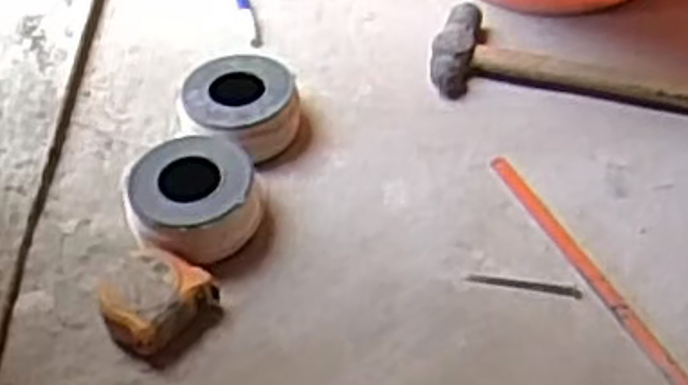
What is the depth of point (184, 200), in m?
0.768
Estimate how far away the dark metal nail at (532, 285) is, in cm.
76.6
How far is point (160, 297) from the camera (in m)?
0.725
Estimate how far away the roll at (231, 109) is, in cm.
85.7
